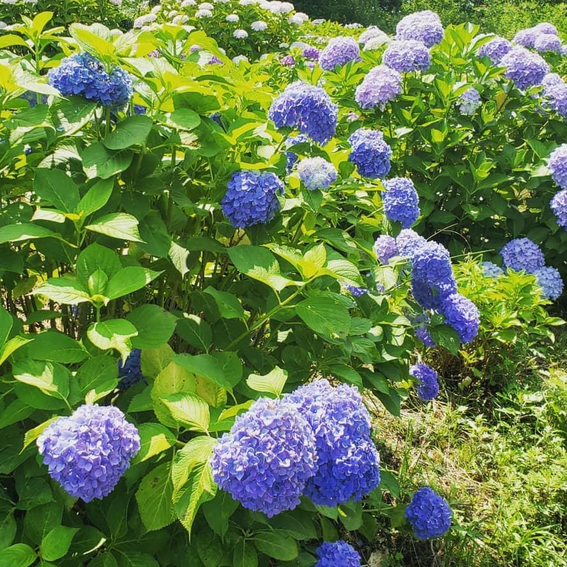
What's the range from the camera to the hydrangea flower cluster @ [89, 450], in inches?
approximately 55.4 in
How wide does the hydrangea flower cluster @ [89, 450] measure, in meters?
approximately 0.157 m
